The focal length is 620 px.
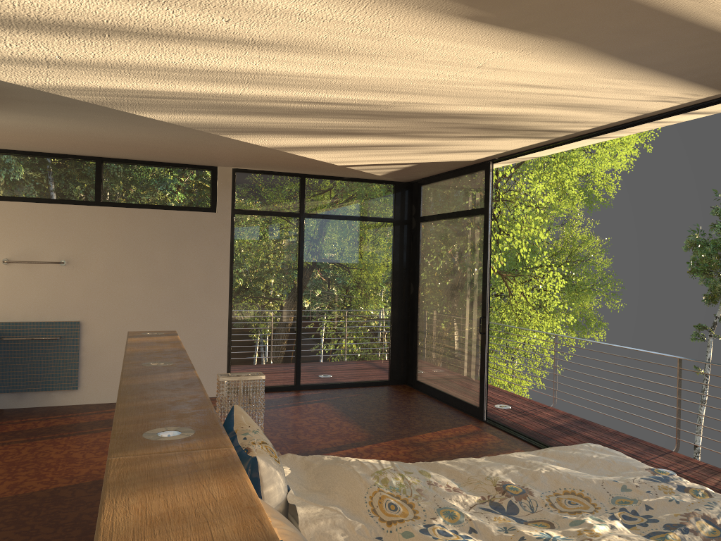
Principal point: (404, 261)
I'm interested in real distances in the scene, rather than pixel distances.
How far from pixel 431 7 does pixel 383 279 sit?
6.10 metres

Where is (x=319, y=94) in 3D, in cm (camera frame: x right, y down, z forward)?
(-31, -62, 231)

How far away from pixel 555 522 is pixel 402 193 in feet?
18.8

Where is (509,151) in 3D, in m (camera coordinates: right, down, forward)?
(0.90, -0.94, 5.29)

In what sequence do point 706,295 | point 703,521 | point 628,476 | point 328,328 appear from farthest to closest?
point 706,295
point 328,328
point 628,476
point 703,521

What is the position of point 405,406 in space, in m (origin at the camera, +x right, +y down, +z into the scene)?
(0.01, 1.51, 6.46)

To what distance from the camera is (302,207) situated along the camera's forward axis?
7145 mm

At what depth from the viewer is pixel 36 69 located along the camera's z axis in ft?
5.34

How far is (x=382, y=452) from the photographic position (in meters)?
4.87

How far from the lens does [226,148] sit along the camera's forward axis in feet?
12.3

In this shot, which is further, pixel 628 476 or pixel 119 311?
pixel 119 311

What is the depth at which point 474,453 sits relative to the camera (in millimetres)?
4918

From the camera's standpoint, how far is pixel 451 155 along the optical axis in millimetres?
5080

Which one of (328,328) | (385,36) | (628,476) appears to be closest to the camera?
(385,36)

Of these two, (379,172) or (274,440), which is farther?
(379,172)

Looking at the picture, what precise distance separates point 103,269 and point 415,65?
526 centimetres

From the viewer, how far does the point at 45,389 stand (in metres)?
6.04

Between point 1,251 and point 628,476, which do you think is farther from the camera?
point 1,251

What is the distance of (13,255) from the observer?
595 centimetres

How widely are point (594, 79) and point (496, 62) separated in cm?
70

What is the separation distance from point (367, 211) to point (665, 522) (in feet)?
18.5

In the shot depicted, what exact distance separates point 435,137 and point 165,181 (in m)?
3.83

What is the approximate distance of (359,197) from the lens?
292 inches
